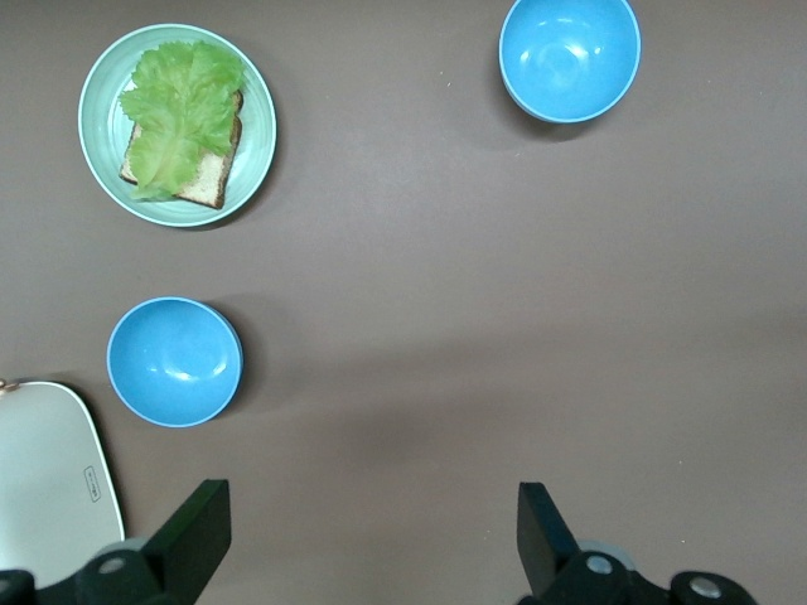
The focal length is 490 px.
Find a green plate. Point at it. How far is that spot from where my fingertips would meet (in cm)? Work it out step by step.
Where the fingertips would meet: at (376, 492), depth: about 16.4 cm
Green plate: at (105, 126), depth: about 49.6 cm
Ahead = object depth - fingertip depth = 49.6 - 16.4 = 33.2 cm
Right of the fingertips: about -29.9 cm
Down from the fingertips: about -24.8 cm
Straight-line distance = sqrt(ahead^2 + right^2 + down^2) = sqrt(33.2^2 + (-29.9)^2 + (-24.8)^2) = 51.1 cm
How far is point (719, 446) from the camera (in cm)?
55.5
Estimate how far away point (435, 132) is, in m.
0.511
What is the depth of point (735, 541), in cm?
56.9
